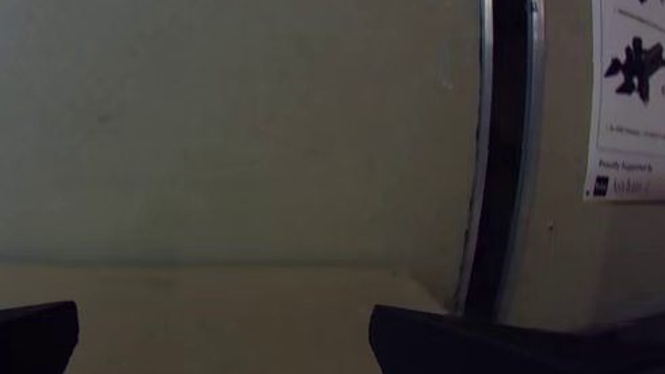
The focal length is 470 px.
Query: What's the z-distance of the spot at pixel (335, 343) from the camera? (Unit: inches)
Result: About 15.9 inches
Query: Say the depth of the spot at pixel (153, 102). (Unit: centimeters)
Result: About 51.4 centimeters
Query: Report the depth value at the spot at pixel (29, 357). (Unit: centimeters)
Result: About 7.0 centimeters
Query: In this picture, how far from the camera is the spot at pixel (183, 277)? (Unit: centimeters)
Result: About 51.1 centimeters
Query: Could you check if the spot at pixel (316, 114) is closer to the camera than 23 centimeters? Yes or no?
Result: No
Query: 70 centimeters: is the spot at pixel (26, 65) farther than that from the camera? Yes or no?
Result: No
